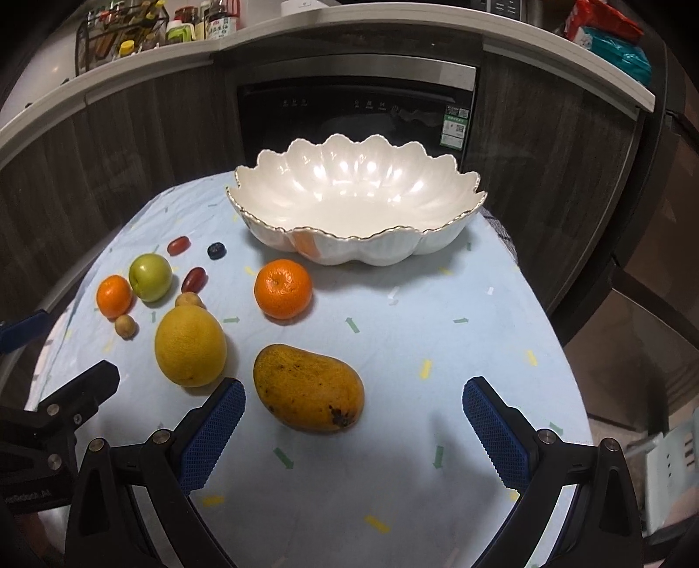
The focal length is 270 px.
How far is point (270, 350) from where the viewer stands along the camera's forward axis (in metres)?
0.165

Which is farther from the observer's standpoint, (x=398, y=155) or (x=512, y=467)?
(x=398, y=155)

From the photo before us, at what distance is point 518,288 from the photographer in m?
0.234

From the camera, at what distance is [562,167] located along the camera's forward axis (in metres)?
0.334

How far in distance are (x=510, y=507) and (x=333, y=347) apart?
17.2 cm

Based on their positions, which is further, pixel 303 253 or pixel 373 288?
pixel 373 288

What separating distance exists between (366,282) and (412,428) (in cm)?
13.3

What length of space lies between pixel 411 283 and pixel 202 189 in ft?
1.274

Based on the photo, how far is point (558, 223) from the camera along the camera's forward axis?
1.339 ft

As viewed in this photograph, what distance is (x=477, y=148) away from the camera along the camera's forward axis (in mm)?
404

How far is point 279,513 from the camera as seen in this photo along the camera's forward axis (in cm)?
11.5

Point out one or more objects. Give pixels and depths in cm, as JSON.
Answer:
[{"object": "light blue patterned cloth", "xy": [437, 349], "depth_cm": 19.4}, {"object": "big yellow citrus", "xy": [191, 344], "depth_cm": 14.4}, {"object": "mango", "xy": [308, 386], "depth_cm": 14.0}, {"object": "empty white scalloped bowl", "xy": [358, 201], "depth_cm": 33.9}]

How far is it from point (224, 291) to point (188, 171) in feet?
1.830

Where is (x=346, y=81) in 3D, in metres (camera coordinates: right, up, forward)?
(-0.015, 0.444, 0.410)

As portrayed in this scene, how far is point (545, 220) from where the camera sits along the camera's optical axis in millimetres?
422

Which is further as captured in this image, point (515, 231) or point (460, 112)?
point (515, 231)

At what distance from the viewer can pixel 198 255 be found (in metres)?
0.269

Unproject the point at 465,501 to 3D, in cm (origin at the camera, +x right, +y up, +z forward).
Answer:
(6.7, -12.0, 11.8)
